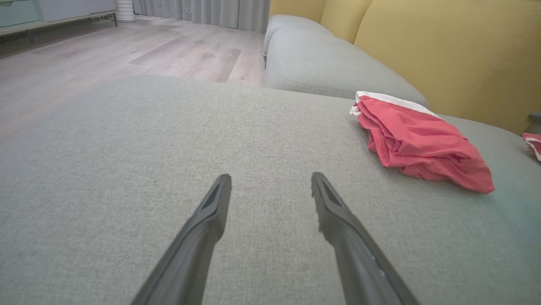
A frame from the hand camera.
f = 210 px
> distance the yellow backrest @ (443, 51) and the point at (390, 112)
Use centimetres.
71.4
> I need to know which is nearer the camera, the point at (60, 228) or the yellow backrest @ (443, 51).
point at (60, 228)
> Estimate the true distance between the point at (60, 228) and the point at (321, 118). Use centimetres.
34.5
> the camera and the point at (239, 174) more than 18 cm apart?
Yes.
